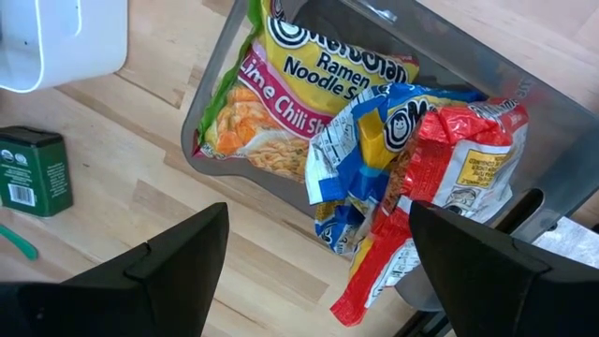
Question: my fingertips and the grey snack bin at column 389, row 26, less than 0.1 m apart? (yes/no)
Answer: No.

Question: Up-down offset from the TCP line to the noodle packet at column 300, row 73, per the wrist camera (m)?
Answer: Up: 0.045 m.

Question: left or right of the jaws: the green-lidded jar
Answer: Left.

Question: How far left or right should I steer the arm to line up with the noodle packet at column 300, row 73 (m)?
Answer: Left: 0.009 m.

Question: What's the distance to the noodle packet at column 300, row 73 from the camera position (m)?
Answer: 0.162 m.

